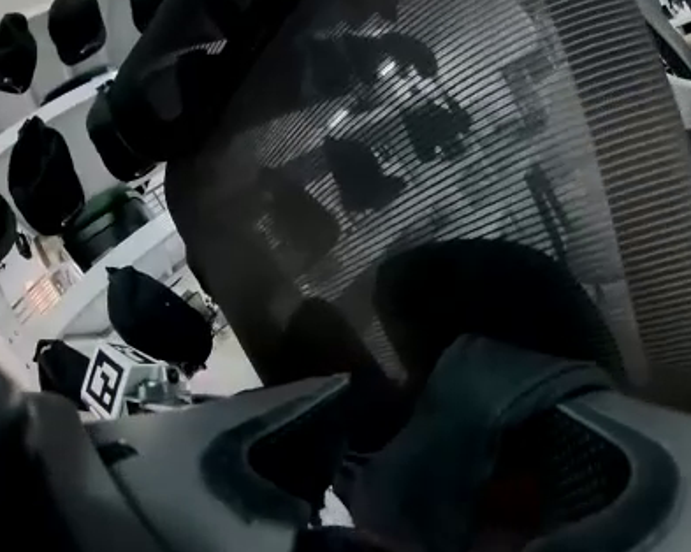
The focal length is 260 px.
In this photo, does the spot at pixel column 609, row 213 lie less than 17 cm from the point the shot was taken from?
Yes.

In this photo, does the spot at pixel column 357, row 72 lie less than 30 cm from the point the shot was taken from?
Yes.

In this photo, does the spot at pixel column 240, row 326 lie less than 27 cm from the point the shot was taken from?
No.

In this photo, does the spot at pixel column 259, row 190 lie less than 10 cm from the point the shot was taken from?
No.

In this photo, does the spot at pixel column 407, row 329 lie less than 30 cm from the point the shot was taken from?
Yes.

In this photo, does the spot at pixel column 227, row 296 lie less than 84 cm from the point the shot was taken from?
Yes.

